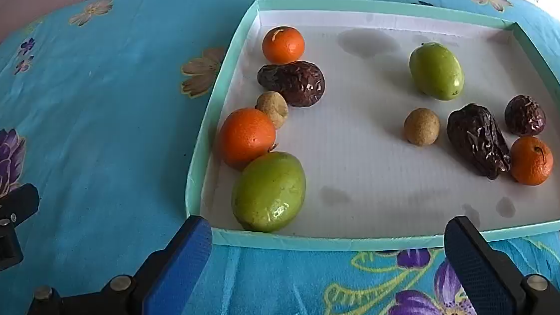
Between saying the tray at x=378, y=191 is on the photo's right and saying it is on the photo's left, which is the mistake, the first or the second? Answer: The second
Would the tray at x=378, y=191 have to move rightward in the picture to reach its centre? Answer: No
